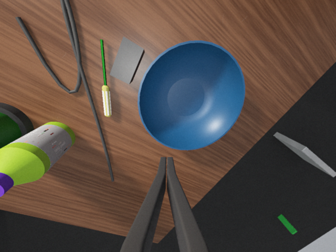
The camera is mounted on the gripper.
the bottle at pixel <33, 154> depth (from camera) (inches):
7.5
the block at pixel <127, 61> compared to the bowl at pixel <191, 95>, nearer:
block
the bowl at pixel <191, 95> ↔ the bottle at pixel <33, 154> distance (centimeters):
27.7
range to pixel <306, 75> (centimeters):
29.8
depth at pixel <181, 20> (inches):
9.0
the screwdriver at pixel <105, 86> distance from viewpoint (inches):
9.6
